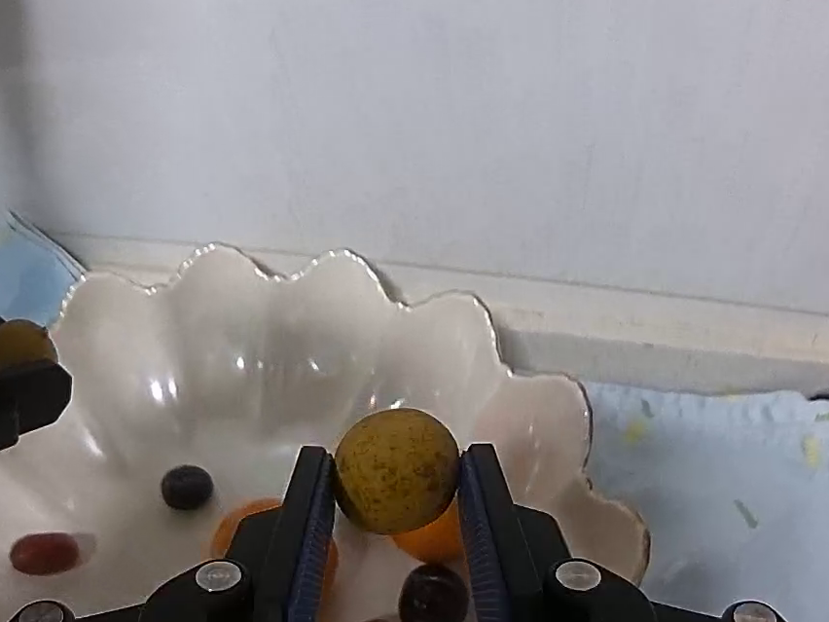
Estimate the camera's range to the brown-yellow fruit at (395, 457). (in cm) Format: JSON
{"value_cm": 11.3}
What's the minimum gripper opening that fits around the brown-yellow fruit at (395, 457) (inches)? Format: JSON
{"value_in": 0.9}
